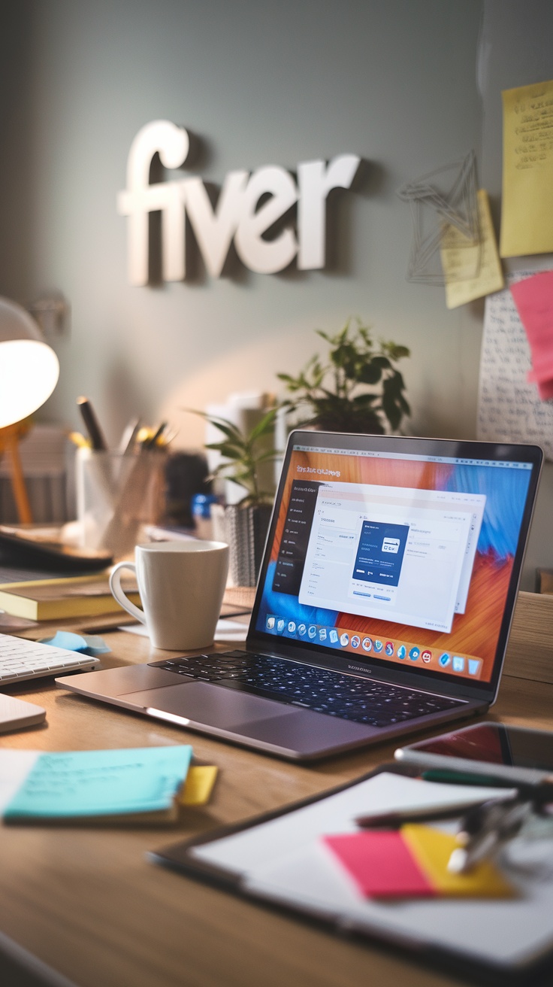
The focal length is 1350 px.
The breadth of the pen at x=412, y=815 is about 0.9 cm.
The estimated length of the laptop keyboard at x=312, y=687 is 24.6 cm.
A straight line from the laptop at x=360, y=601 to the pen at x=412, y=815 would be 33.1 cm long.
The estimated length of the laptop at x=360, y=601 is 36.3 cm.
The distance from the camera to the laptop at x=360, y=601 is 115.1 cm.
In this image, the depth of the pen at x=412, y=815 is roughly 83.8 cm.
